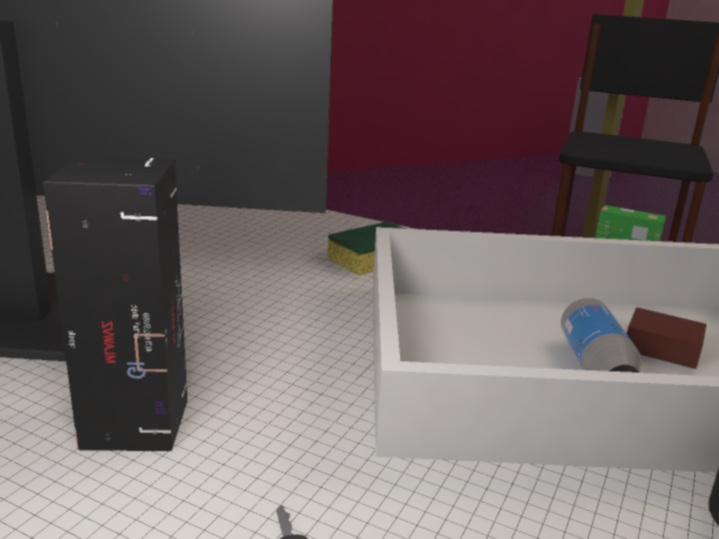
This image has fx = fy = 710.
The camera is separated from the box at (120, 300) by forty-seven centimetres.
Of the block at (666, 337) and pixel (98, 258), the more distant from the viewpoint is the block at (666, 337).
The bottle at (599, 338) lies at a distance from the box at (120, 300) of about forty centimetres.
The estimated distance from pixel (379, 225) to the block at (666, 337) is thirty-eight centimetres.
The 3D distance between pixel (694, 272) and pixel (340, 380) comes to forty-three centimetres.
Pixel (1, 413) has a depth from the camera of fifty-six centimetres.
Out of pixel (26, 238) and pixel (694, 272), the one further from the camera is pixel (694, 272).
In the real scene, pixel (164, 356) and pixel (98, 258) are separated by eight centimetres, point to point.
